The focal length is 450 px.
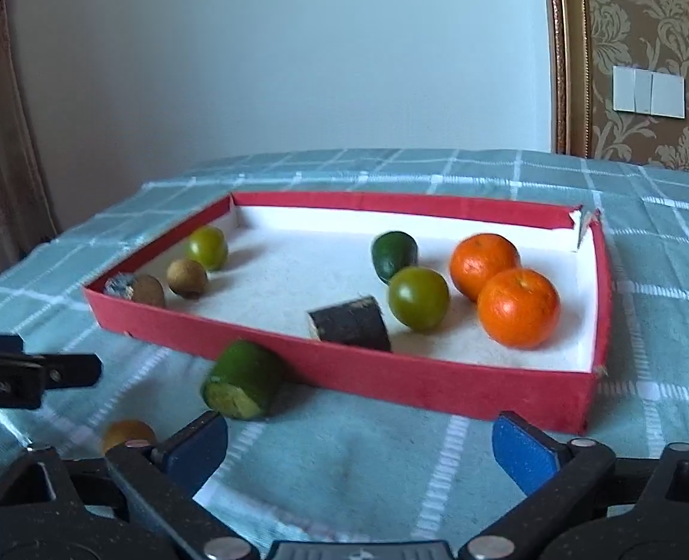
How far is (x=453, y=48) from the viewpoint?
0.785 meters

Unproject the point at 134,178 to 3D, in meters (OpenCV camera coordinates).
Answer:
(-0.520, -0.257, 1.010)

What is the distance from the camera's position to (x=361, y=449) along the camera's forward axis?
18.2 centimetres

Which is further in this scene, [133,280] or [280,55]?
[280,55]

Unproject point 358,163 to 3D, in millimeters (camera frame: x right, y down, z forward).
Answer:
(19, -164, 618)

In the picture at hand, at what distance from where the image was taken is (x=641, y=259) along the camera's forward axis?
29.4 centimetres

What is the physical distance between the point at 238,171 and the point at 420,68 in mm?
426

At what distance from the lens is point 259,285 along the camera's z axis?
318mm

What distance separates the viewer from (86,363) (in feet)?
0.679

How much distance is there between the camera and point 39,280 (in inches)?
16.12

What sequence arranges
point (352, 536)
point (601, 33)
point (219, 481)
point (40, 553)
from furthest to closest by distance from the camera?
point (601, 33) > point (219, 481) > point (352, 536) > point (40, 553)

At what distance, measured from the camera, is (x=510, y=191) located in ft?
1.498

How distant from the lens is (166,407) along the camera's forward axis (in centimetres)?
21.9

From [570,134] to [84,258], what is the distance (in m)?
0.820

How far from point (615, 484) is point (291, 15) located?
0.945 m

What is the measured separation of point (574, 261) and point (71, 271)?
18.40 inches

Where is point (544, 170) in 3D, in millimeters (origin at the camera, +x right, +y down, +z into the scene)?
(250, -142, 517)

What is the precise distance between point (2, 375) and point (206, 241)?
20.5 centimetres

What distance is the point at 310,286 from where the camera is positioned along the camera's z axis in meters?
0.308

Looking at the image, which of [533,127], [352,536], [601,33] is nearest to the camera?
[352,536]

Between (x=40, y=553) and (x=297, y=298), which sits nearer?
(x=40, y=553)

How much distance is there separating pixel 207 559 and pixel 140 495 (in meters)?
0.022

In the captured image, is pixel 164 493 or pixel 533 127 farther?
pixel 533 127
